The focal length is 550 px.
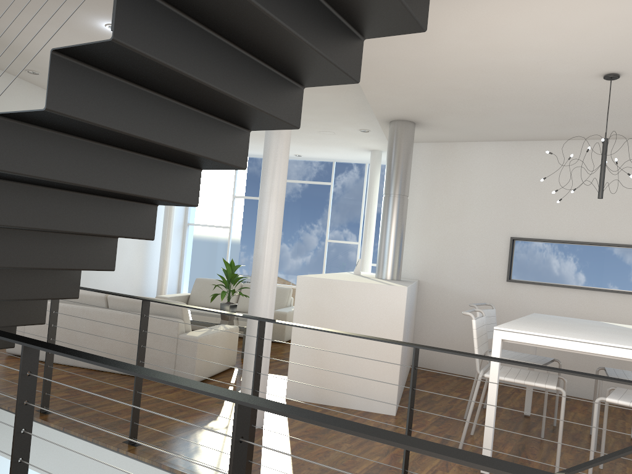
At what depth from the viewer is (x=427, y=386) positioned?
4.53 metres

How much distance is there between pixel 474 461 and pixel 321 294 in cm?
286

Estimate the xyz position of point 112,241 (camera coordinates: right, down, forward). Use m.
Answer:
(-0.98, -0.05, 2.63)

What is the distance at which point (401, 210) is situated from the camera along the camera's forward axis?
4630 millimetres

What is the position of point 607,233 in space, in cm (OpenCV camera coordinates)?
(245, -15, 459)

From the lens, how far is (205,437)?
9.33 ft

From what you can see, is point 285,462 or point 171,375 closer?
point 171,375

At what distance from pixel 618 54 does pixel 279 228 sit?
2.02 metres

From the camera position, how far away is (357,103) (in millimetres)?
5007

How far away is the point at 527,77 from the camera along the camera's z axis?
3.34 meters

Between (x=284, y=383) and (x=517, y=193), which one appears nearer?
(x=284, y=383)

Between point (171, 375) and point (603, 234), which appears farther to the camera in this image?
point (603, 234)

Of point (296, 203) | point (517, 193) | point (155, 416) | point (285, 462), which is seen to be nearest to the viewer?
point (285, 462)

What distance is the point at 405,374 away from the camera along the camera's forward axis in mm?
4448

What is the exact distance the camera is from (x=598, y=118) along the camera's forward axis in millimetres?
4060

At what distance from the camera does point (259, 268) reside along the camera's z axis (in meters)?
3.06

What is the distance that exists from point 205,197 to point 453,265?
15.6 feet

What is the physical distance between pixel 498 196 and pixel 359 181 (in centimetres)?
333

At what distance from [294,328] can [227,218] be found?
5.15 m

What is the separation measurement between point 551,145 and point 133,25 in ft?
14.0

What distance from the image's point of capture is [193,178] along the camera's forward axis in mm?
2379

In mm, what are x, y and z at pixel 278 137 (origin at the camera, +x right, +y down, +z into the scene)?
(-208, -633, 3053)

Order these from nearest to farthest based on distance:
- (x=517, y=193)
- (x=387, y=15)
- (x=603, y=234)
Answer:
1. (x=387, y=15)
2. (x=603, y=234)
3. (x=517, y=193)
